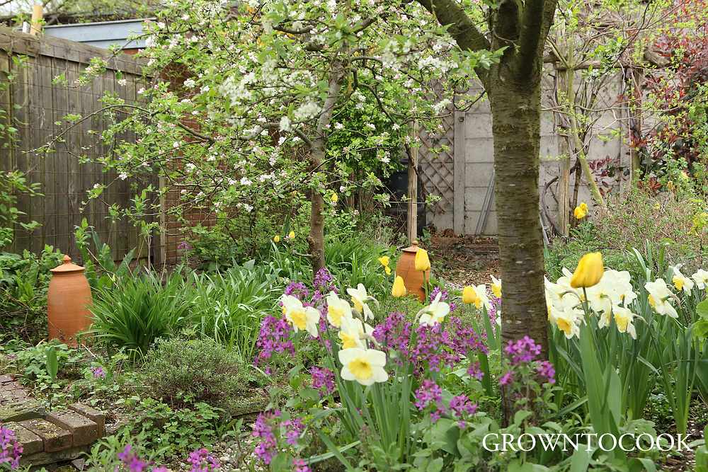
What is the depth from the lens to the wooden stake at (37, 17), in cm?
546.1
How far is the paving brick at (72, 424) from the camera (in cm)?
251.0
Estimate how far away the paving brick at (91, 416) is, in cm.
260.0
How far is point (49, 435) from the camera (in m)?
2.43
